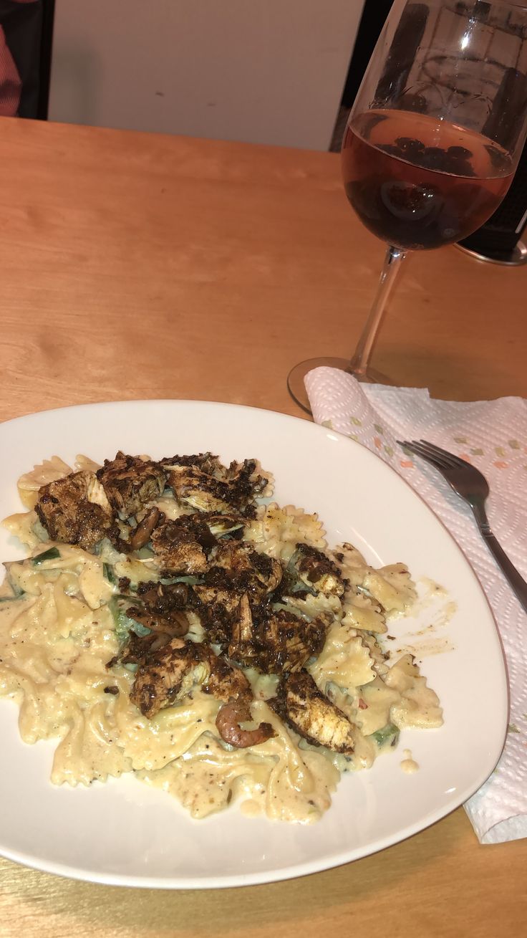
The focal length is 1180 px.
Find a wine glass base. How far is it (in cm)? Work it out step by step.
Position in the image: (326, 363)
Edges: (287, 383), (380, 372)
Span in the image = √((380 - 287)² + (383 - 372)²) = 94 px
True span ≈ 5.7 cm
Depth = focal length × true span / span in the image = 1180 × 5.7 / 94 = 71.6 cm
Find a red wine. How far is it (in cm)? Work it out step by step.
Position in the image: (421, 178)
Edges: (342, 158), (502, 198)
Span in the image = √((502 - 342)² + (198 - 158)²) = 165 px
True span ≈ 8.5 cm
Depth = focal length × true span / span in the image = 1180 × 8.5 / 165 = 60.8 cm
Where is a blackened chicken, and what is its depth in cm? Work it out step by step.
Position in the image: (312, 714)
Edges: (279, 683), (353, 750)
Span in the image = √((353 - 279)² + (750 - 683)²) = 100 px
True span ≈ 4.2 cm
Depth = focal length × true span / span in the image = 1180 × 4.2 / 100 = 49.6 cm
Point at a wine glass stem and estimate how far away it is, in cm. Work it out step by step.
Position in the image: (376, 312)
Edges: (355, 376), (397, 248)
Span in the image = √((397 - 355)² + (376 - 248)²) = 135 px
True span ≈ 8.0 cm
Depth = focal length × true span / span in the image = 1180 × 8.0 / 135 = 69.9 cm
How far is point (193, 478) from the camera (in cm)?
57.2
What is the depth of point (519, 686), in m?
0.550
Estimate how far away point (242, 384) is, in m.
0.704
